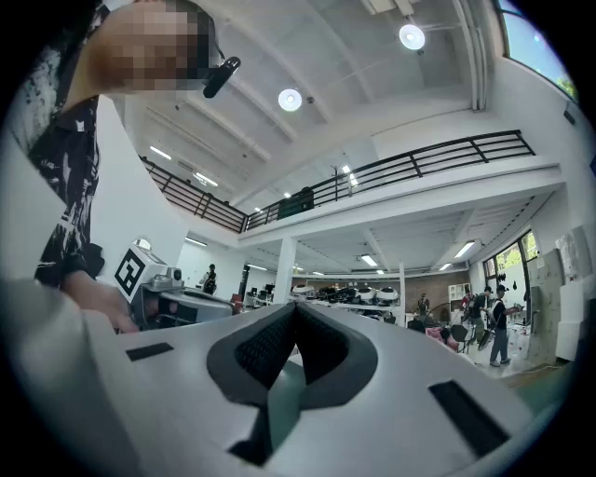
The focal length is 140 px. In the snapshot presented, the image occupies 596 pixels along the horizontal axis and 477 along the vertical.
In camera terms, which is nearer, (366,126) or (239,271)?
(366,126)

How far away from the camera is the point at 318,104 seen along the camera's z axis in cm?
346.0

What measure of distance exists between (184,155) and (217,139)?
234.3cm

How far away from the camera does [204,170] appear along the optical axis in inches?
242.18

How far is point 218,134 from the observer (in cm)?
456.4

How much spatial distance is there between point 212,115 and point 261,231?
465.7 cm

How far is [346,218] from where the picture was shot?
238.6cm

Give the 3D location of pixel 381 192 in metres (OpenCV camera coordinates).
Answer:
(1.340, -0.687, 2.012)

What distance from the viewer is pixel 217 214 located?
4.64 m

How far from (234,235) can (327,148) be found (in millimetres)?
4245

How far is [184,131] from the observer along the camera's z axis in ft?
13.60

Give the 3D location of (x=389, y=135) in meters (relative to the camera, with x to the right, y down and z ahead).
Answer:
(2.307, -2.502, 2.716)

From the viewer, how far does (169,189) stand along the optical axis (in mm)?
3410

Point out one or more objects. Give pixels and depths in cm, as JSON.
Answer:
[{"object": "dark handrail", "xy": [419, 162], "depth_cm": 195.7}]

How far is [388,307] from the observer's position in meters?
1.53

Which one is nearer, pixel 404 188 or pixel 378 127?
pixel 404 188

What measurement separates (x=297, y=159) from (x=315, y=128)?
59.02 inches

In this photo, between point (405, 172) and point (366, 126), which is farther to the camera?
point (366, 126)
